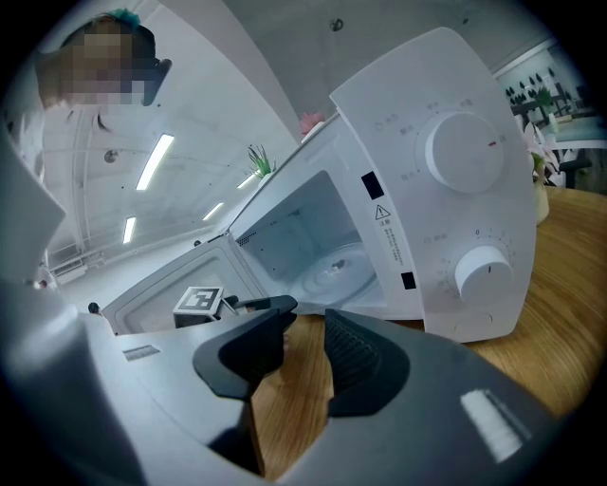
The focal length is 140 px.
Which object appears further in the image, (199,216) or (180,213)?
(199,216)

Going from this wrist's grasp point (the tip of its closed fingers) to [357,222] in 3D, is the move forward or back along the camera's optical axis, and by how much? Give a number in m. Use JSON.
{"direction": "forward", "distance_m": 0.029}

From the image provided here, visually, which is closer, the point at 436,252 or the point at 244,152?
the point at 436,252

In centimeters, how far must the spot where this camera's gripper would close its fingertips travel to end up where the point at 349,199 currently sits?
10.6

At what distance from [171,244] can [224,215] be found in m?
2.002

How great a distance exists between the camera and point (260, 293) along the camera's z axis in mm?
336

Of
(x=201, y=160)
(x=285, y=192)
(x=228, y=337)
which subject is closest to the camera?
(x=228, y=337)

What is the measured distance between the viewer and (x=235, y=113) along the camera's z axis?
1.970 meters

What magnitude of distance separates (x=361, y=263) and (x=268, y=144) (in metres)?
3.948

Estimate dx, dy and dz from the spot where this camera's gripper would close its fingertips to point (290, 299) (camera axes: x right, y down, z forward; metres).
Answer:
(-0.015, 0.051, 0.127)

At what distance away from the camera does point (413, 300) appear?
129 millimetres

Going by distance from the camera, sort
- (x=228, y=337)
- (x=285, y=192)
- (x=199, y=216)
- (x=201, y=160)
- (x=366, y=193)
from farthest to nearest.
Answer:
1. (x=199, y=216)
2. (x=201, y=160)
3. (x=285, y=192)
4. (x=366, y=193)
5. (x=228, y=337)

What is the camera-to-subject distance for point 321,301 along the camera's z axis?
24.3 centimetres

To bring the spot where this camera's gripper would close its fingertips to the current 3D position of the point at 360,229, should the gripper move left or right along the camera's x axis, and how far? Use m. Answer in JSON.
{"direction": "right", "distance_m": 0.064}

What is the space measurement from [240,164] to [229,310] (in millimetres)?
4085

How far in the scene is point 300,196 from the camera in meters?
0.185

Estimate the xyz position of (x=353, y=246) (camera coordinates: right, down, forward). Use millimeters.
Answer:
(140, 22, 392)

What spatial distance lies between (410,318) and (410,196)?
0.509ft

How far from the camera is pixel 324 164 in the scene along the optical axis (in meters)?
0.128

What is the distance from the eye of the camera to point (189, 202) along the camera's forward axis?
3272 mm

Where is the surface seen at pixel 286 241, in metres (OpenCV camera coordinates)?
(-0.054, 0.009, 0.454)

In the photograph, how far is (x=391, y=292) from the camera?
14.3cm

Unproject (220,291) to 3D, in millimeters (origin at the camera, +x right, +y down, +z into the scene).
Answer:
(-126, 81, 192)

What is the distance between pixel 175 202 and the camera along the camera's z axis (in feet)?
9.614

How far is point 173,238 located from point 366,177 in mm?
5296

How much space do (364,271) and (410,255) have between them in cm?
17.6

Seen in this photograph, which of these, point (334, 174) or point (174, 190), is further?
point (174, 190)
